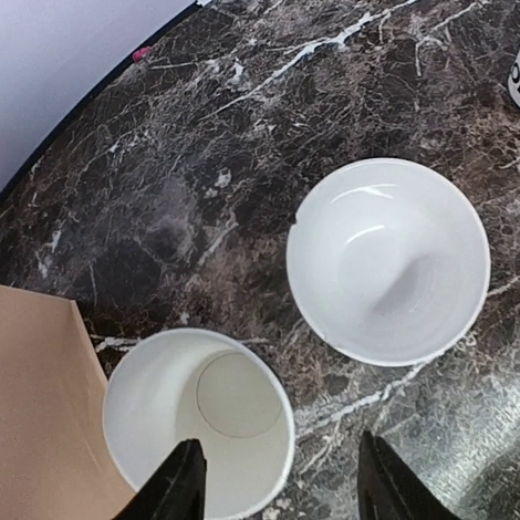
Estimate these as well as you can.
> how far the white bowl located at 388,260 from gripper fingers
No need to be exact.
18 cm
